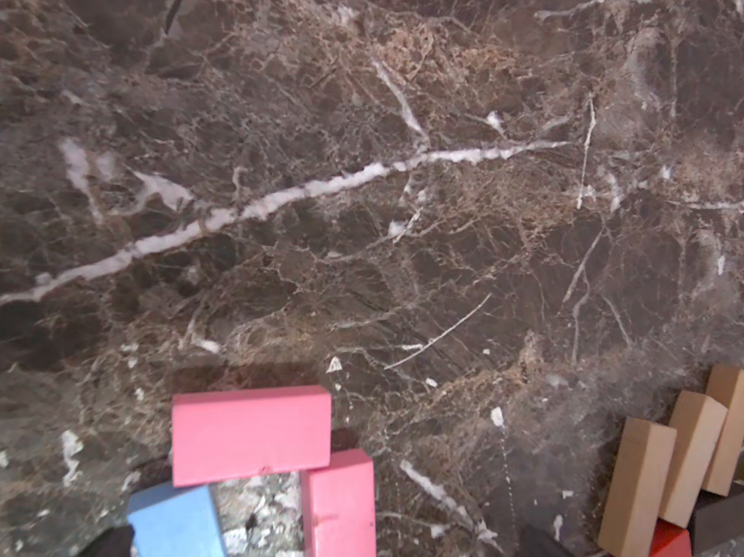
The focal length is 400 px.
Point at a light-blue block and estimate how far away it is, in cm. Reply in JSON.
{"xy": [172, 515], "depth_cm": 14.4}
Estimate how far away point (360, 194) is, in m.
0.171
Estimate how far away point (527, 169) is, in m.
0.197
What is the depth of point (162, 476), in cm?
15.6
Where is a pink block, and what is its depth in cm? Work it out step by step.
Location: (244, 433)
Endpoints: (172, 441), (330, 430)
Apparent size = √((330 - 172)² + (441 - 430)²) = 158 px
Physical size ≈ 5.8 cm
Depth = focal length · physical size / apparent size = 400 · 5.8 / 158 = 14.7 cm
